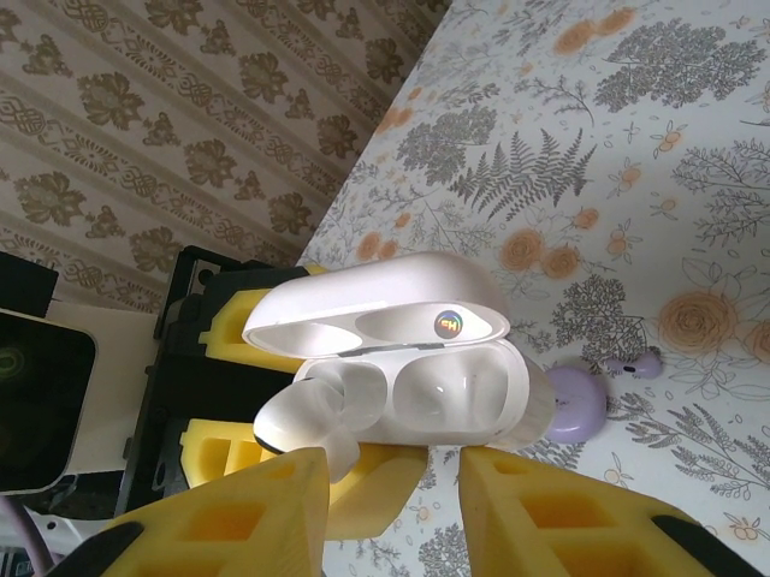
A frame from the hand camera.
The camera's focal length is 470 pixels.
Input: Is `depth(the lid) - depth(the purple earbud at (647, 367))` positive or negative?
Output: negative
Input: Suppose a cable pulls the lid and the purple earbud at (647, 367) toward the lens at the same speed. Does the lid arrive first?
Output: yes
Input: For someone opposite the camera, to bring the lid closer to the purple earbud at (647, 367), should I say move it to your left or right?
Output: left
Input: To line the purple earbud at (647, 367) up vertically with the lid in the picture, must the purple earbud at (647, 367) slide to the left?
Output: yes
